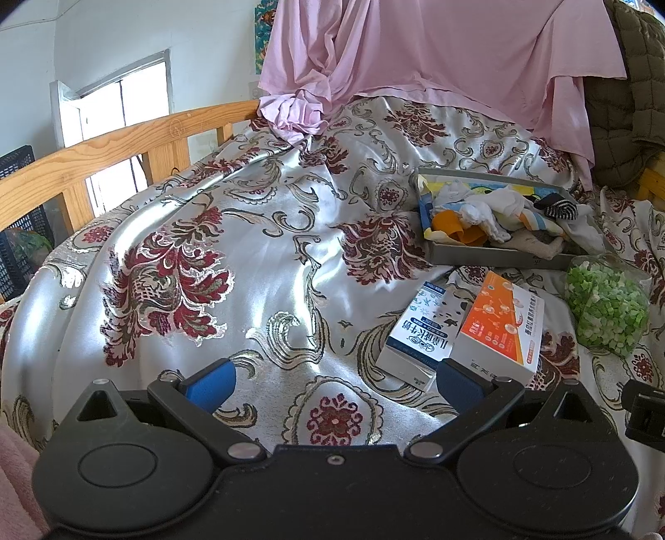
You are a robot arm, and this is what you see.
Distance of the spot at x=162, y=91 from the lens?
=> Approx. 1167 mm
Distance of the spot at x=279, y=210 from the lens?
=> Approx. 379 mm
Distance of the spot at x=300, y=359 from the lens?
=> Approx. 240 mm
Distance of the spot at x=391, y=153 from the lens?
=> Approx. 612 mm
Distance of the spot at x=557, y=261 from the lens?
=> Approx. 369 mm
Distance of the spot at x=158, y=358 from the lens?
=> Approx. 189 mm
